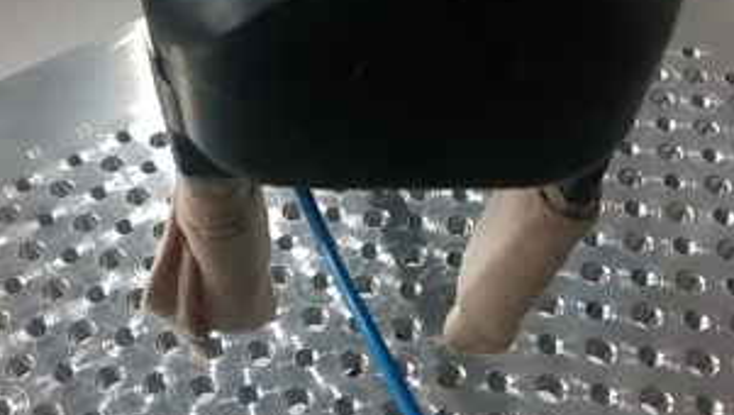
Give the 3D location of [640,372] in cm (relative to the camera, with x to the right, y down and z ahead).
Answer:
(7.9, 4.8, 21.6)

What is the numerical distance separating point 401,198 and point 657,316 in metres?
0.089

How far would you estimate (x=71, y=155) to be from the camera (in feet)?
0.899

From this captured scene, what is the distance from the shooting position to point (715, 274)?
238mm

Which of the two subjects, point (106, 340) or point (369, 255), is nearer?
point (106, 340)

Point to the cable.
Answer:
[376, 352]

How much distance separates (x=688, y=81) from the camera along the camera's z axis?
0.972ft

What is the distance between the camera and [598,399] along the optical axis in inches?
8.34

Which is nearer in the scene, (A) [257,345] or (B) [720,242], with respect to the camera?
(A) [257,345]

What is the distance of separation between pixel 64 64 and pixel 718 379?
266 mm

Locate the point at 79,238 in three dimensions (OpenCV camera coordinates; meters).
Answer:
(-0.098, 0.010, 0.249)

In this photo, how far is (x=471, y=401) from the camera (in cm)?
21.0

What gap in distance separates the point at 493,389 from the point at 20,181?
0.596 ft

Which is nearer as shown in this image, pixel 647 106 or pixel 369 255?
pixel 369 255

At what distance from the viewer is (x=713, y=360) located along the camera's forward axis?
21.8cm

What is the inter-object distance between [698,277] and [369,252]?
103 mm

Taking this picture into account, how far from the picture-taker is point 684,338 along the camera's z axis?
22.3 cm

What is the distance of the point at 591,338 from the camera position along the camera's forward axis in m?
0.223
